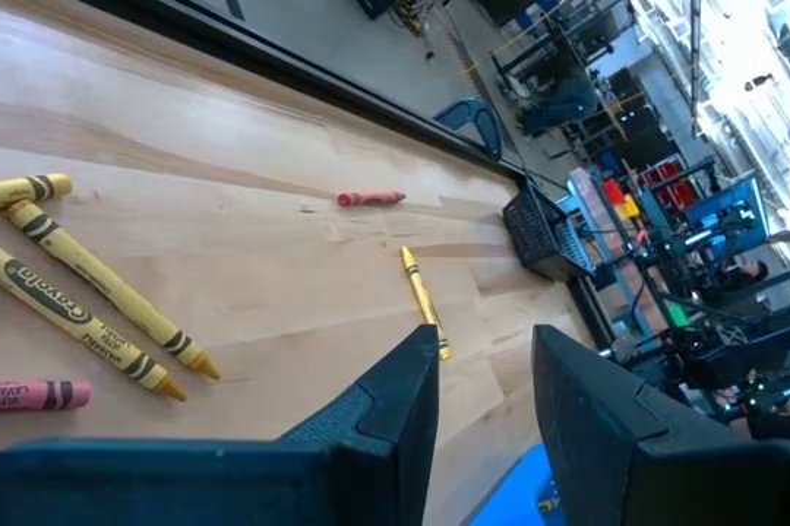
forward gap from the jaw tips along the gripper's axis to the pink crayon seen at 3,395:
0.019 m
wrist cam up-down from the gripper axis to the yellow crayon seen at 40,227:
Up 0.012 m
gripper line-up move for the pink crayon seen at 3,395:
Left 0.140 m, down 0.026 m
the yellow crayon seen at 40,227 horizontal offset from tool tip:
Left 0.154 m
